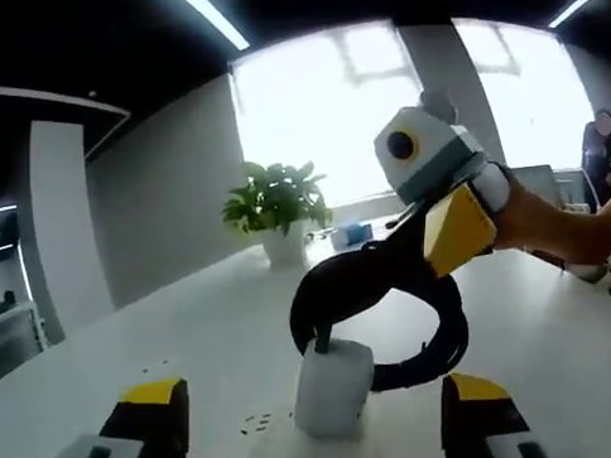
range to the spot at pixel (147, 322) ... 52.4 centimeters
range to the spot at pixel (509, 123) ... 180.3 centimeters
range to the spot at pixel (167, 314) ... 55.3 centimeters
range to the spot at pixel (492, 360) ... 16.5 centimeters
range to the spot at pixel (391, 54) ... 197.7 centimeters
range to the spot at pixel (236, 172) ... 226.1 centimeters
